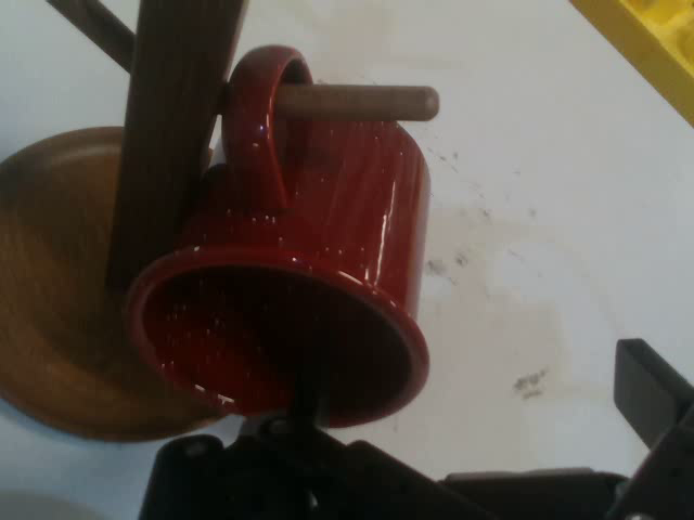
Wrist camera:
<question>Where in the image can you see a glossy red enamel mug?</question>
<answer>(315, 248)</answer>
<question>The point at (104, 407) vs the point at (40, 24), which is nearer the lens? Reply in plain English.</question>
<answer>The point at (104, 407), I think.</answer>
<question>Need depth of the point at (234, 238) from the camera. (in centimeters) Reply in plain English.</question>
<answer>It's 18.9 cm away.</answer>
